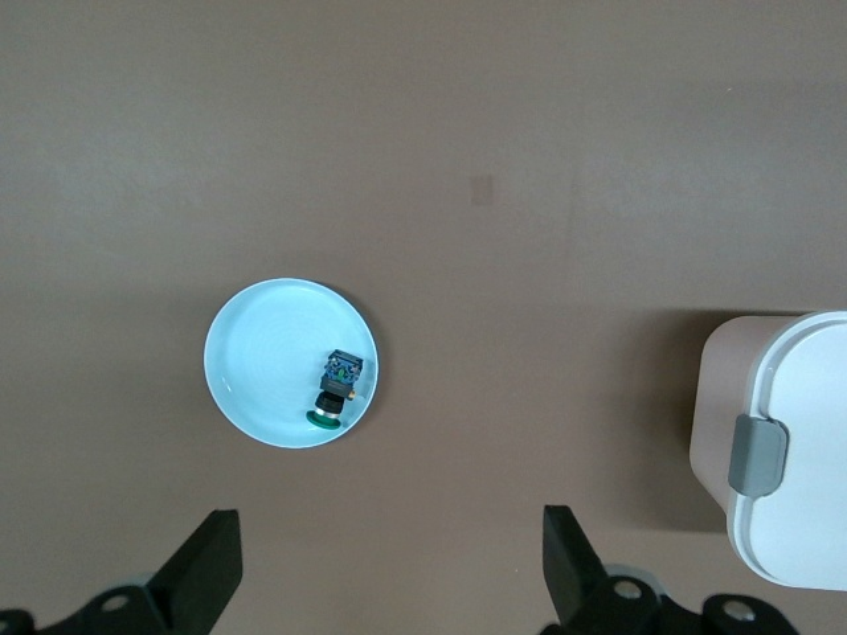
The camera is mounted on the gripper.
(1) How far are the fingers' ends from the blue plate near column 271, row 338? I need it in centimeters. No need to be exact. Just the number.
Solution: 42
